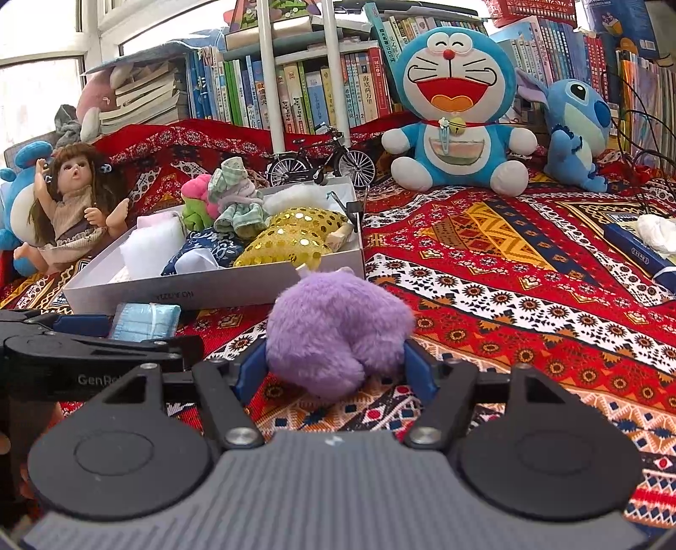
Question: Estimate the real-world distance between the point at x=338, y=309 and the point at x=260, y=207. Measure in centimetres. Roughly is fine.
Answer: Approx. 17cm

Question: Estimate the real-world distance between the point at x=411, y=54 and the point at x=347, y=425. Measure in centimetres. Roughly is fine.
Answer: Approx. 43cm

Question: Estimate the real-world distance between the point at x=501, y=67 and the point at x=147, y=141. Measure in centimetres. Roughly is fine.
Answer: Approx. 56cm

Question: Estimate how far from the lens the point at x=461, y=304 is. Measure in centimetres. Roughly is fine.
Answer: Approx. 20cm

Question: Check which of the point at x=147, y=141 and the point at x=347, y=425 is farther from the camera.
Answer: The point at x=147, y=141

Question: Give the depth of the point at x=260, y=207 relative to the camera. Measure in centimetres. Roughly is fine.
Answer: Approx. 28cm

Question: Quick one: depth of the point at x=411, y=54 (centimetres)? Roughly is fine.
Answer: Approx. 34cm

